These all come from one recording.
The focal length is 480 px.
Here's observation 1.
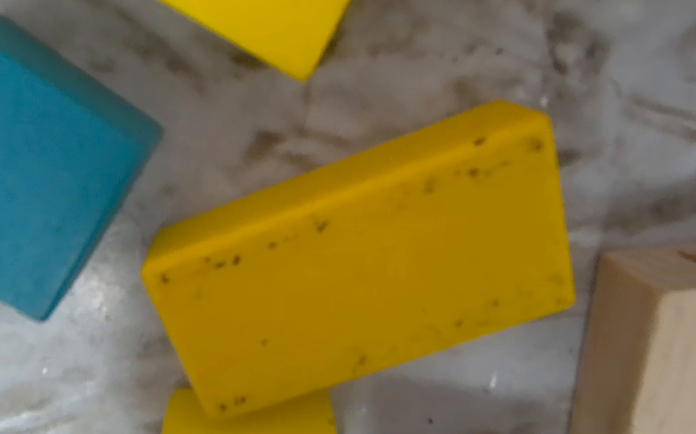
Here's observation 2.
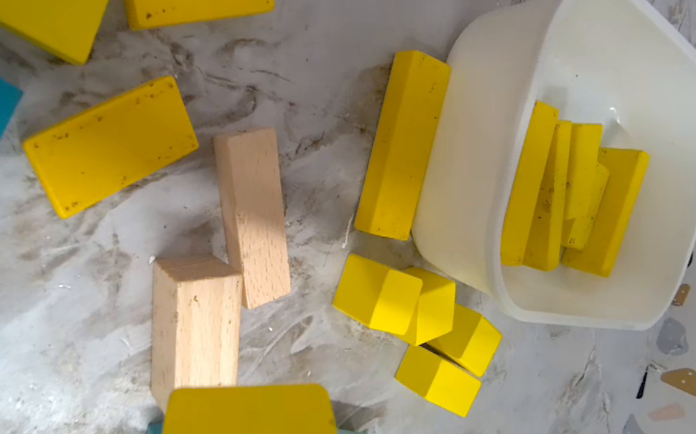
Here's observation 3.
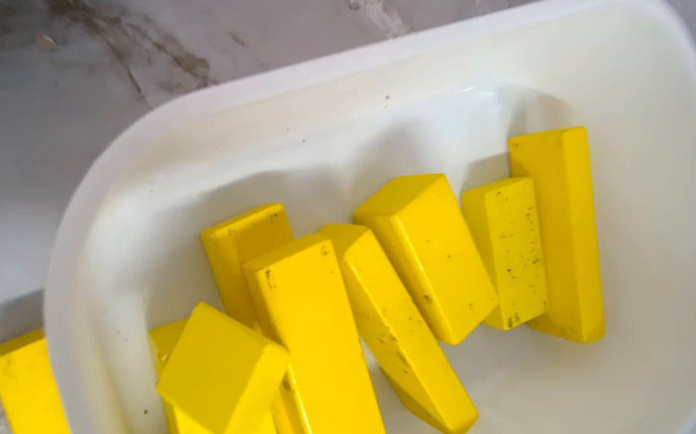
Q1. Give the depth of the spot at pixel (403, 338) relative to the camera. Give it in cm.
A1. Approximately 18.4 cm.

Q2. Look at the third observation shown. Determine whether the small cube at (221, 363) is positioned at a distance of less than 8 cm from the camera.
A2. no

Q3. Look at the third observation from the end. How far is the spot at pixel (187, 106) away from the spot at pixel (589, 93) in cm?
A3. About 6.2 cm.

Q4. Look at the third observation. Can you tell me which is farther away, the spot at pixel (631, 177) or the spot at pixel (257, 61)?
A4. Farther: the spot at pixel (631, 177)

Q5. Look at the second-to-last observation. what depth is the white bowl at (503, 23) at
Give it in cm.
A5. About 26.0 cm from the camera.

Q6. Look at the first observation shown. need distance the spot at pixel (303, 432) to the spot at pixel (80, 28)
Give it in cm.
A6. roughly 6.9 cm

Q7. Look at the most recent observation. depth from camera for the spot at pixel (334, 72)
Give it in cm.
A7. Approximately 12.7 cm.

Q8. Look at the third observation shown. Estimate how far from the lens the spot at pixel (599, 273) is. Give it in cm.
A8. Somewhere near 24.1 cm.

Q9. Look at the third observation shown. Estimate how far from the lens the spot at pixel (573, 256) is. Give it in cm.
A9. Close to 23.5 cm.

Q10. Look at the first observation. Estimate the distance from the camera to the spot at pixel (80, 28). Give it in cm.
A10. The spot at pixel (80, 28) sits about 6.4 cm away.

